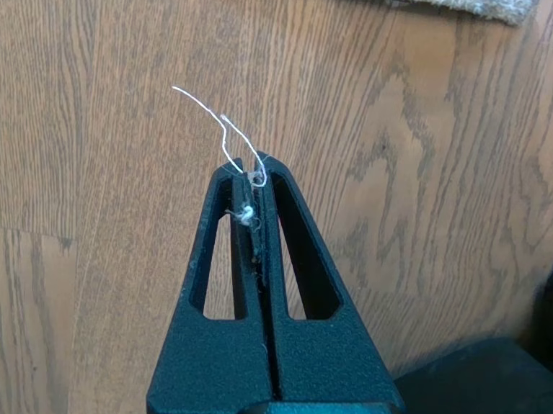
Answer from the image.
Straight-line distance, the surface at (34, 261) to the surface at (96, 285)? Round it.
Just about 7 cm.
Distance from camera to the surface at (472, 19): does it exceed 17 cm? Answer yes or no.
yes
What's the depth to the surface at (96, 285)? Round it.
That's 49 cm.
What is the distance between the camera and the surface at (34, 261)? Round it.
About 48 cm from the camera.
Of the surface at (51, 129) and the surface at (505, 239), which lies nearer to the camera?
The closer one is the surface at (51, 129).
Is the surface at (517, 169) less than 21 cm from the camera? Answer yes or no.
no
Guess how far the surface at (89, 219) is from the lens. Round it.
It's roughly 46 cm from the lens.
